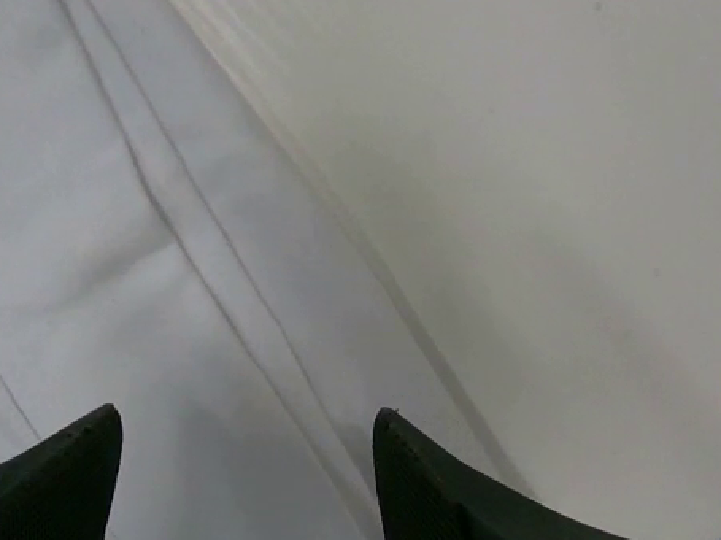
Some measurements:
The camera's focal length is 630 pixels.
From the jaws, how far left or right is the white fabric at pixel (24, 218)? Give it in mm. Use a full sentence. The left/right displacement of the white fabric at pixel (24, 218) relative to the tool tip is 67 mm to the left.
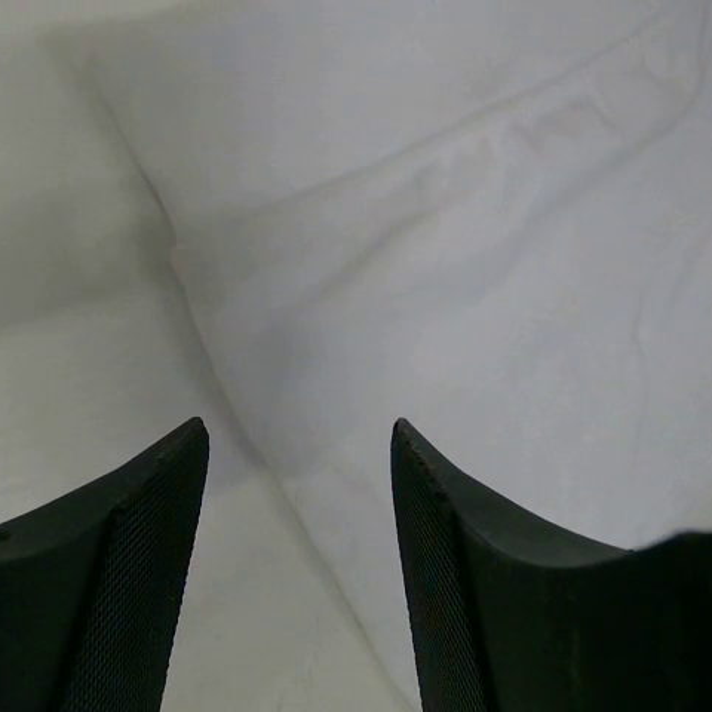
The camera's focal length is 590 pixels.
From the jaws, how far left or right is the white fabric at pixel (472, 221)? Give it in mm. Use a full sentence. The left/right displacement of the white fabric at pixel (472, 221) relative to the tool tip is 71 mm to the right.
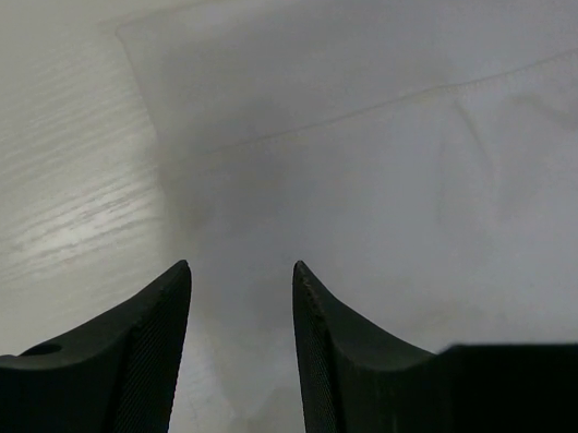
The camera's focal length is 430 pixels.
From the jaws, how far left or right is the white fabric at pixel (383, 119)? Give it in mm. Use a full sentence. The left/right displacement of the white fabric at pixel (383, 119) relative to the tool tip is 67 mm to the right.
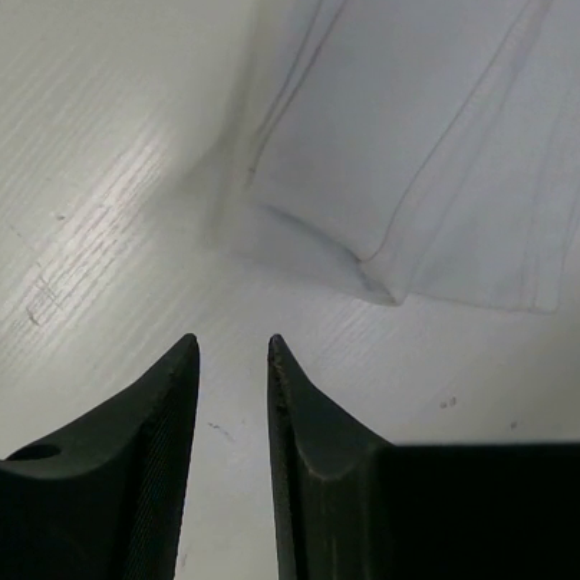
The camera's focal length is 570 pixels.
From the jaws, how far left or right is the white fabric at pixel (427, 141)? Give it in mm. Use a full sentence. The left/right displacement of the white fabric at pixel (427, 141) relative to the tool tip is 85 mm to the right.
